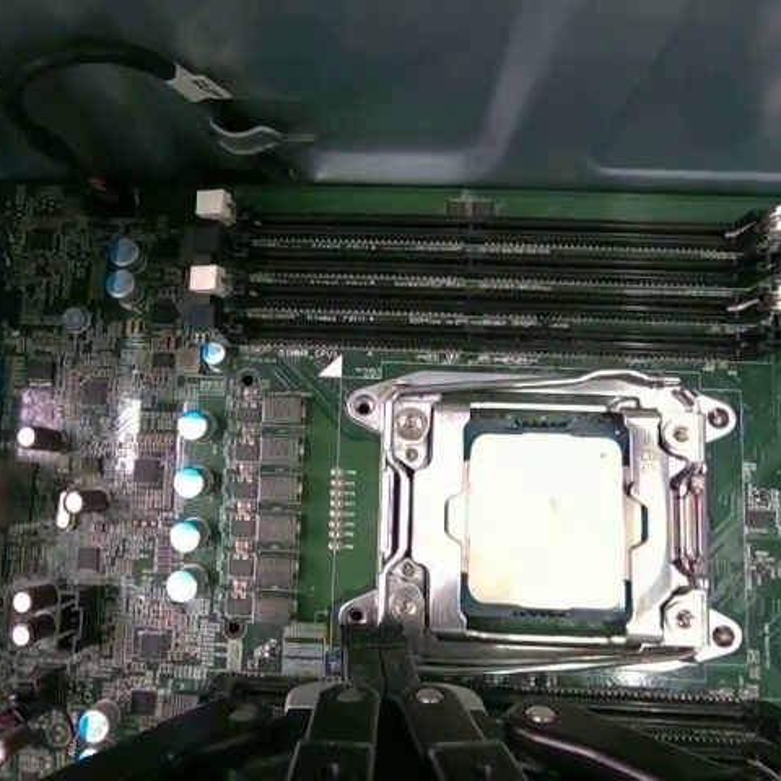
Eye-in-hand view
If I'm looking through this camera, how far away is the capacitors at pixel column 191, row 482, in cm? Approx. 16.6 centimeters
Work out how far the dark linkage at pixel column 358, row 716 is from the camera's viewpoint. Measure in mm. Approx. 101 millimeters
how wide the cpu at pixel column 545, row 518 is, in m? Approx. 0.044 meters
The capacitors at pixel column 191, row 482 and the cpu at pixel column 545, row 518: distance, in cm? Approx. 9.0 centimeters
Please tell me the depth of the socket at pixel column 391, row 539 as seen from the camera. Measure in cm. Approx. 16.7 centimeters
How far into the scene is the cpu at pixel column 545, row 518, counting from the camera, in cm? Approx. 16.2 centimeters
